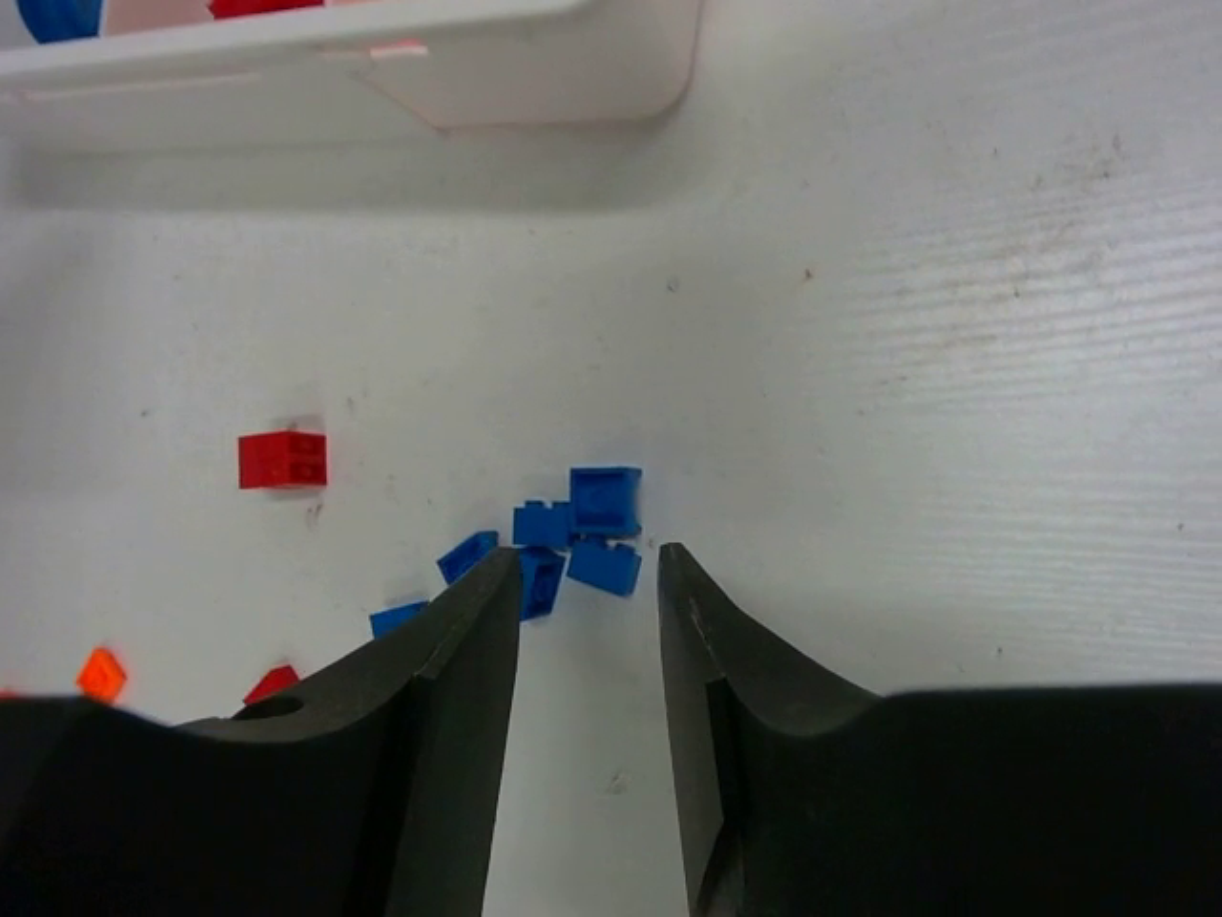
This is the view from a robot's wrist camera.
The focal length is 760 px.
After a quarter turn clockwise of the image, which of the small blue brick near (600, 495) or the small orange brick near (104, 677) lies closer to the left edge?
The small orange brick.
To line the small orange brick near (104, 677) up vertically with the small blue brick near (600, 495) in the picture, must the small orange brick near (104, 677) slide to the right?
Yes.
